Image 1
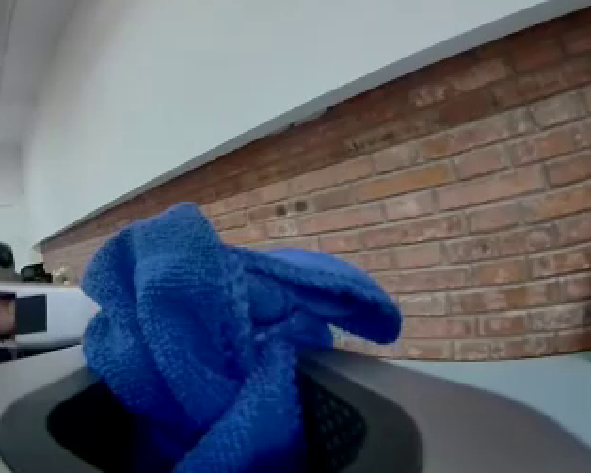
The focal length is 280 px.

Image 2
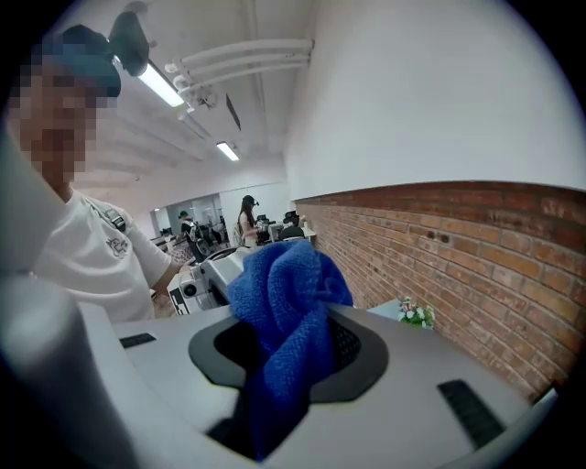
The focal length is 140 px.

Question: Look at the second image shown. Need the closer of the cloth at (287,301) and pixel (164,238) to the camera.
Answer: the cloth at (287,301)

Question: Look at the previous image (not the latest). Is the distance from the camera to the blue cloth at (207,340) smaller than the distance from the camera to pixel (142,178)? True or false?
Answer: true

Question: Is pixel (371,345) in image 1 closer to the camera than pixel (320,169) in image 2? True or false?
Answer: true

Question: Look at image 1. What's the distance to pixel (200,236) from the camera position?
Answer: 8.4 cm

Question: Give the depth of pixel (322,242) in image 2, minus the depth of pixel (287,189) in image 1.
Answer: 137.0 cm

